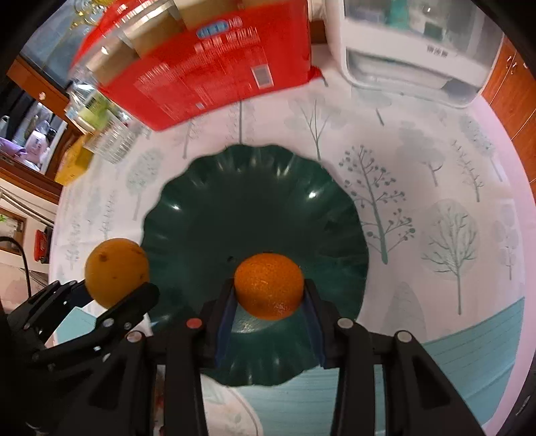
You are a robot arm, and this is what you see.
[request] Which would survive longer if the image were gradually cropped from the right: the brown fruit @ (x=118, y=264) or the small orange @ (x=268, y=282)?
[reply] The brown fruit
[request] Which direction, left or right as seen in the image, should the brown fruit @ (x=118, y=264) be nudged to get it farther from the small orange @ (x=268, y=282)?
[reply] Left
